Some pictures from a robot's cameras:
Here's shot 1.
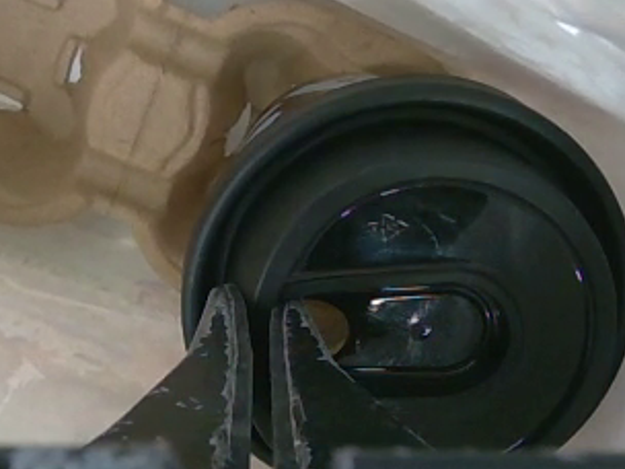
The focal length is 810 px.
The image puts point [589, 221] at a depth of 159 mm.
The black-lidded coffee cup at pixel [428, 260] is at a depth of 148 mm.
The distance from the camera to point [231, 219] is 150 mm.
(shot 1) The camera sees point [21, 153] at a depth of 290 mm.
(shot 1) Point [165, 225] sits 267 mm from the camera.
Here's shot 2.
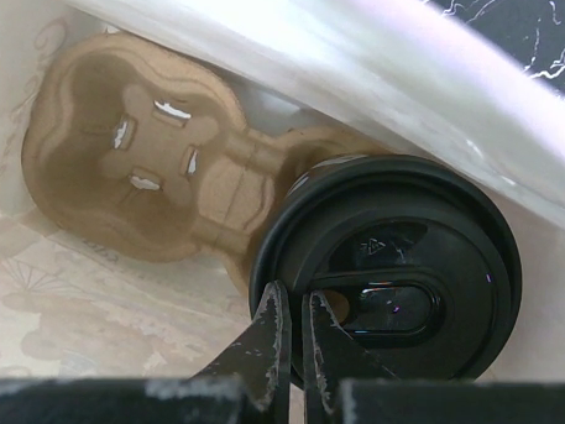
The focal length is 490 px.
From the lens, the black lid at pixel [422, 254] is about 145 mm away.
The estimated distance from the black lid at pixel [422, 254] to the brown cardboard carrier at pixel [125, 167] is 201 mm.
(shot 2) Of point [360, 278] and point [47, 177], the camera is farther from point [47, 177].
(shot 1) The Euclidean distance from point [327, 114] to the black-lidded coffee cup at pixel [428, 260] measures 32 mm.
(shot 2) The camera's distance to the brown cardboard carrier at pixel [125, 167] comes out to 289 mm.
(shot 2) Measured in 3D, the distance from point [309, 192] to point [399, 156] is 31 mm.
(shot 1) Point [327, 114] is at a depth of 145 mm.
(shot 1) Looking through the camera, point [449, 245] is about 148 mm away.
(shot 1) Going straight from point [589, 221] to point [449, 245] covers 31 mm.
